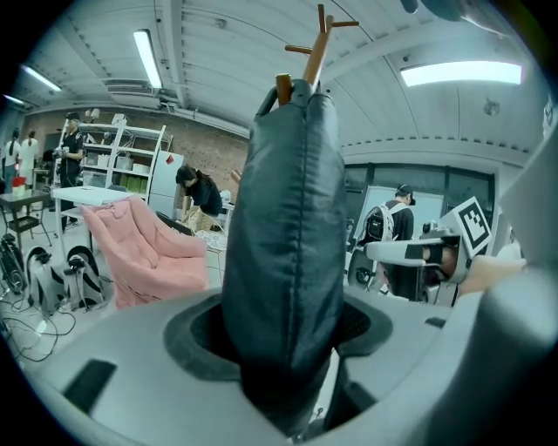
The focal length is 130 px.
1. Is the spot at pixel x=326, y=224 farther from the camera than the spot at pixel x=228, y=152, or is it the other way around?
The spot at pixel x=228, y=152
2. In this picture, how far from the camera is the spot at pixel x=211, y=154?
2.72 metres
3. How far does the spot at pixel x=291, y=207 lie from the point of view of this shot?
0.06 metres
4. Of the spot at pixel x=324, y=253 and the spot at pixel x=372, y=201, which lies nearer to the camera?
The spot at pixel x=324, y=253
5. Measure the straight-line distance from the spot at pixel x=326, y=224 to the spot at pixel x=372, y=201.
3.33 metres
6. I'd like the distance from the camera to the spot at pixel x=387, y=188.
2.36 metres
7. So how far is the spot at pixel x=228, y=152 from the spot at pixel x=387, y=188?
3.79 metres
